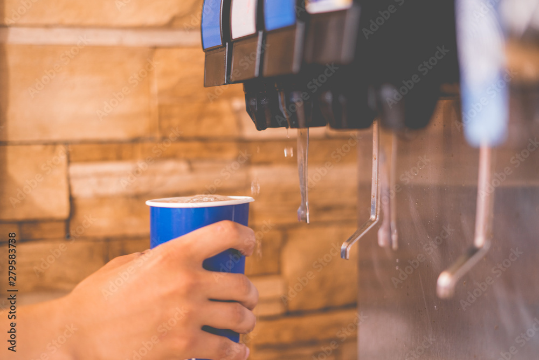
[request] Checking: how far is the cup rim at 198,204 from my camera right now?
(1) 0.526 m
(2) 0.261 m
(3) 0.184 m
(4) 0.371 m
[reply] 1
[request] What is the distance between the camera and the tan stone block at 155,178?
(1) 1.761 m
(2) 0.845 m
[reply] 2
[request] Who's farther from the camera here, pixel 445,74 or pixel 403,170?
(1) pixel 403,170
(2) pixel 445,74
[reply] 1
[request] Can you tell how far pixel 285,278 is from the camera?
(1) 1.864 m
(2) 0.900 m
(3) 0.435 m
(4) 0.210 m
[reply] 2
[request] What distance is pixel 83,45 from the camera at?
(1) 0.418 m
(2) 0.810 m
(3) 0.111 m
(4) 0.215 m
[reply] 2
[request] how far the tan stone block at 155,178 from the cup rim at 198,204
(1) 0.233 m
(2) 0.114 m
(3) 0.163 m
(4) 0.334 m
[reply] 4
